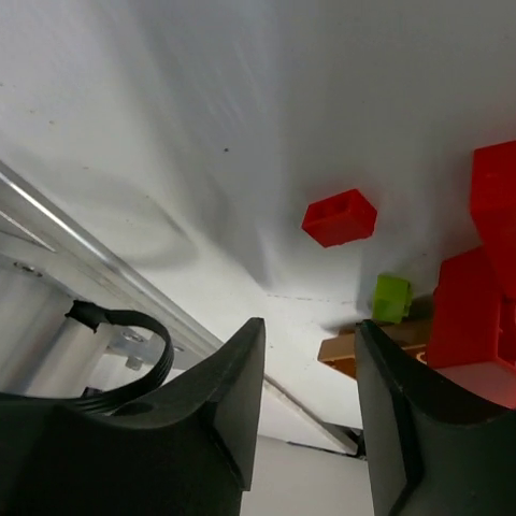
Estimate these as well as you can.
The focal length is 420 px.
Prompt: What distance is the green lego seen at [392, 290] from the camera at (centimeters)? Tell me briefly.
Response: It's 13.0 centimeters away.

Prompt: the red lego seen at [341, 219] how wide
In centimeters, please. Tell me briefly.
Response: About 1.2 centimeters across.

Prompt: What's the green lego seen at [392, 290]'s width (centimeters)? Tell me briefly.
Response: The green lego seen at [392, 290]: about 1.2 centimeters.

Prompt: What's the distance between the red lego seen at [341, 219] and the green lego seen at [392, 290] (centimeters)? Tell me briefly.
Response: Just about 4.0 centimeters.

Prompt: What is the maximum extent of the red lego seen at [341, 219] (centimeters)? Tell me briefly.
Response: Maybe 1.8 centimeters.

